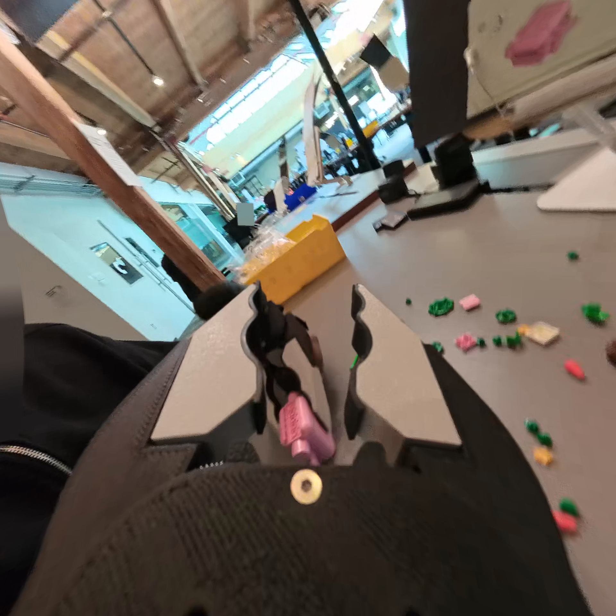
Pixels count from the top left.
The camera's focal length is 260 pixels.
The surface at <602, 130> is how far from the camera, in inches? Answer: About 11.3 in.
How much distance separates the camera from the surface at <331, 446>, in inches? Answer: Approximately 9.8 in.
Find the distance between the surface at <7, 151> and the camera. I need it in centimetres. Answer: The surface at <7, 151> sits about 353.7 cm away.
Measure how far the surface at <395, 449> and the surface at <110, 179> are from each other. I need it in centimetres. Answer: Roughly 222.9 cm in a straight line.
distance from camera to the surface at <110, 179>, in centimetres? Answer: Estimated at 166.2 cm.
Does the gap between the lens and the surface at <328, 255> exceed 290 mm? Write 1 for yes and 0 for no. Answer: 1
